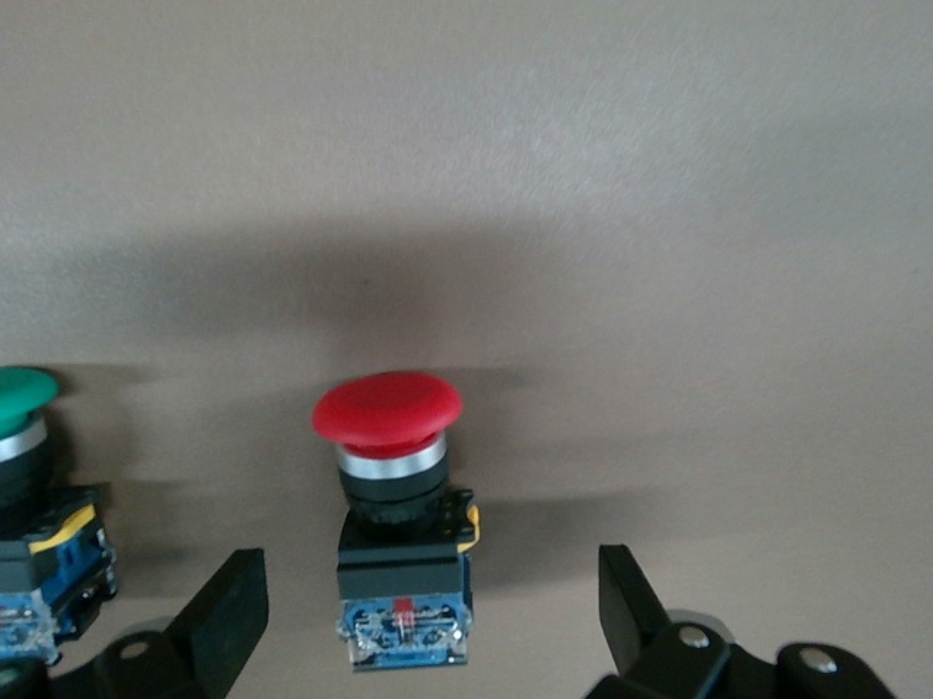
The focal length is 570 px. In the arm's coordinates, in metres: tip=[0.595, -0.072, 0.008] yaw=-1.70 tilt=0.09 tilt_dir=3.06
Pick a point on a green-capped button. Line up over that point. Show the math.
Green-capped button: pixel (26, 389)
Spot straight below the gripper: (432, 556)
Offset right in the picture ≈ -0.111 m
Offset up in the picture ≈ 0.052 m
Picture right, in the arm's axes = (cos(yaw), sin(yaw)) = (cos(-1.70), sin(-1.70)) = (-0.129, -0.992)
Picture up, in the arm's axes = (-sin(yaw), cos(yaw)) = (0.992, -0.129)
Move = offset right × picture right + offset up × picture up = -0.111 × (-0.129, -0.992) + 0.052 × (0.992, -0.129) = (0.066, 0.103) m
New position = tip + move = (0.595, -0.072) + (0.066, 0.103) = (0.661, 0.031) m
Distance to move = √(0.066² + 0.103²) = 0.122 m
Already lined up (within 0.02 m)? 0.122 ≥ 0.02, so no
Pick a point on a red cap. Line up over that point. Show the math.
Red cap: pixel (384, 415)
Spot straight below the gripper: (432, 556)
Offset right in the picture ≈ -0.012 m
Offset up in the picture ≈ 0.046 m
Picture right, in the arm's axes = (cos(yaw), sin(yaw)) = (cos(-1.70), sin(-1.70)) = (-0.129, -0.992)
Picture up, in the arm's axes = (-sin(yaw), cos(yaw)) = (0.992, -0.129)
Move = offset right × picture right + offset up × picture up = -0.012 × (-0.129, -0.992) + 0.046 × (0.992, -0.129) = (0.047, 0.006) m
New position = tip + move = (0.595, -0.072) + (0.047, 0.006) = (0.642, -0.066) m
Distance to move = √(0.047² + 0.006²) = 0.047 m
Already lined up (within 0.02 m)? 0.047 ≥ 0.02, so no
